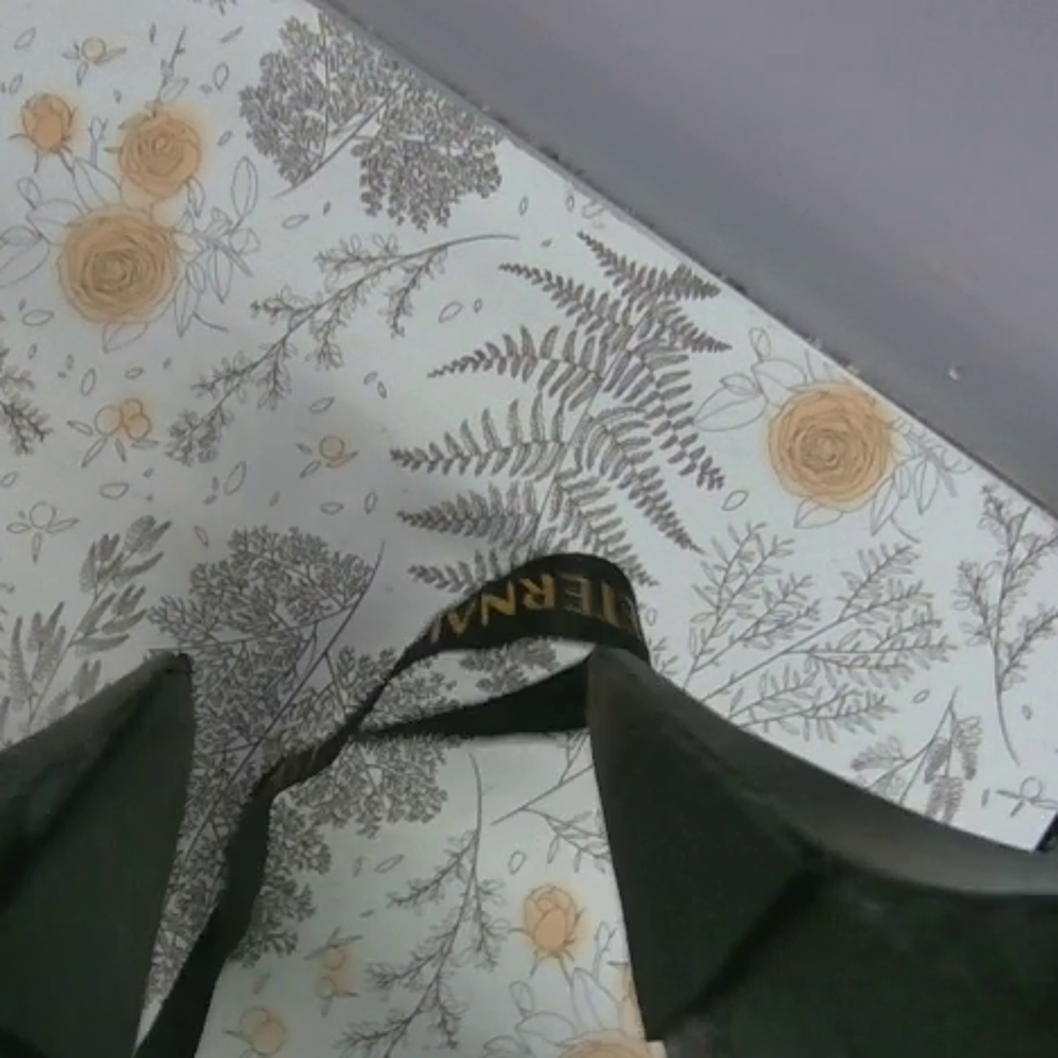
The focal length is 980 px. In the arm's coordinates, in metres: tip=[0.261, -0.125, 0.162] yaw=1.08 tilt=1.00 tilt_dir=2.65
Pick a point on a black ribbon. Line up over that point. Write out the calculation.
Black ribbon: pixel (561, 597)
Going straight down, the gripper lands at: (395, 676)
Error right in the picture: about 0.052 m
Error up in the picture: about 0.024 m
Picture right, in the arm's axes = (cos(yaw), sin(yaw)) = (cos(1.08), sin(1.08)) = (0.471, 0.882)
Picture up, in the arm's axes = (-sin(yaw), cos(yaw)) = (-0.882, 0.471)
Move = error right * picture right + error up * picture up = 0.052 * (0.471, 0.882) + 0.024 * (-0.882, 0.471) = (0.003, 0.057) m
Goal = tip + move = (0.261, -0.125) + (0.003, 0.057) = (0.264, -0.068) m
Length of the move = sqrt(0.003^2 + 0.057^2) = 0.057 m
Lined up before the move (within 0.02 m)? 0.057 >= 0.02, so no
